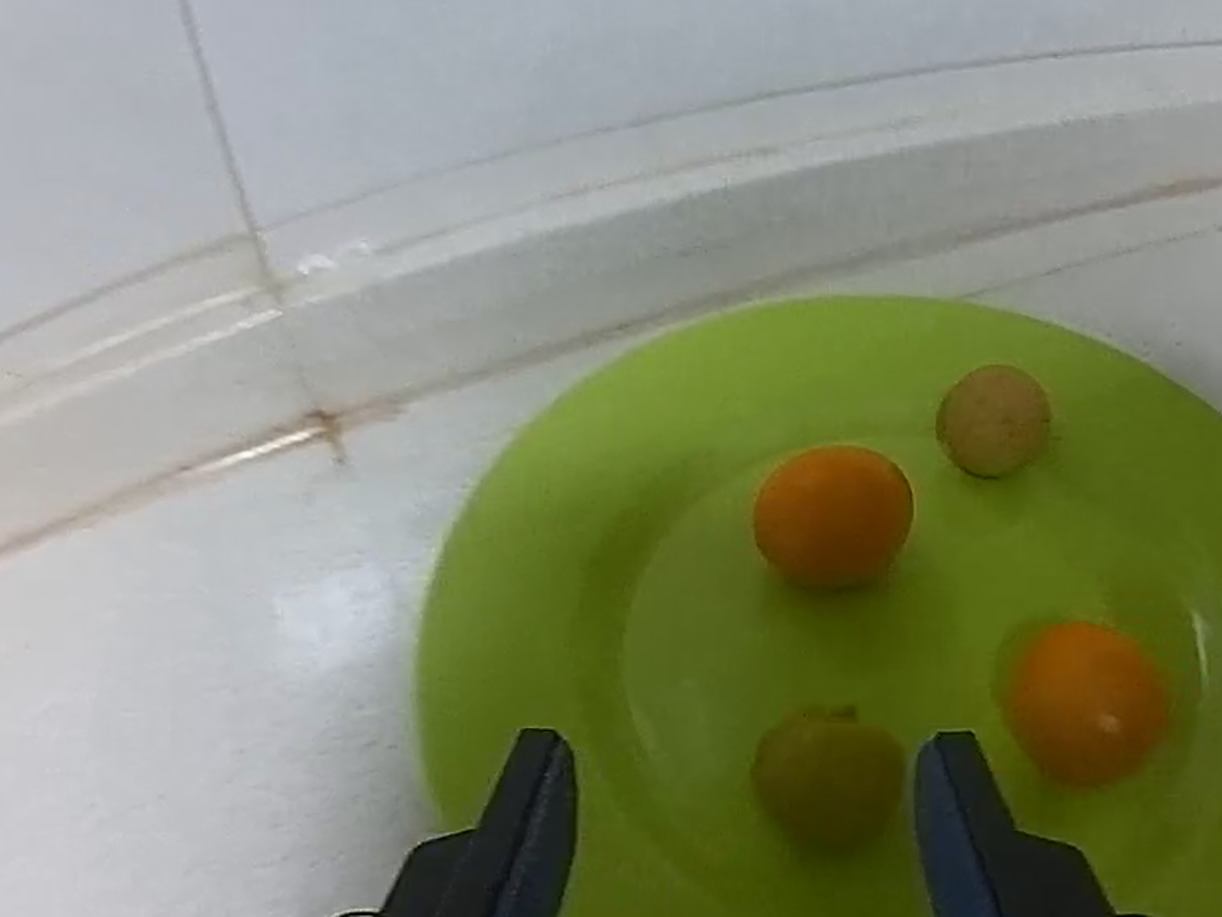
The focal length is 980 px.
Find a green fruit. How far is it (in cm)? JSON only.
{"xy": [832, 775], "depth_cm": 17.6}
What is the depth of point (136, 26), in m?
0.186
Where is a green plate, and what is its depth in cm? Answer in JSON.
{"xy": [600, 602], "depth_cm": 22.2}
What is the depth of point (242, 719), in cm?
21.1
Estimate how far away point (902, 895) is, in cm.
17.9
